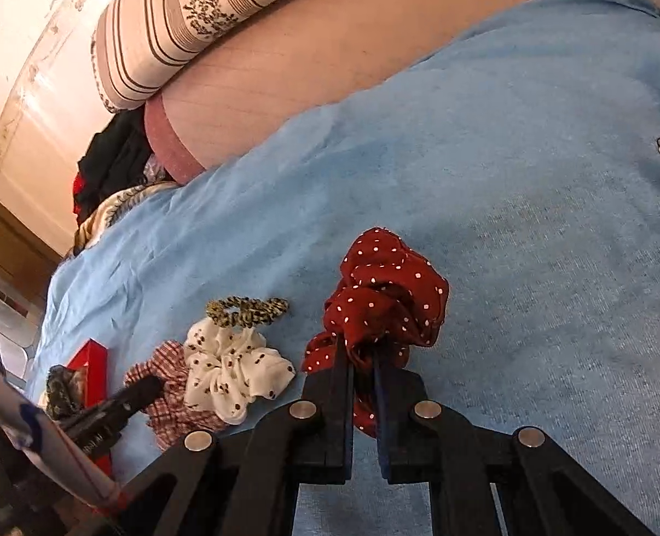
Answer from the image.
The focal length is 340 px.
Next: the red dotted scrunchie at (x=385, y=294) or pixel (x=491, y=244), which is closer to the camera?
The red dotted scrunchie at (x=385, y=294)

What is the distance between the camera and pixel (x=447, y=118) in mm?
279 mm

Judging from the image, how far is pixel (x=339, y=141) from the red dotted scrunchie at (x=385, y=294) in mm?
272 mm

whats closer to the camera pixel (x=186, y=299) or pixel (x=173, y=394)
Pixel (x=173, y=394)

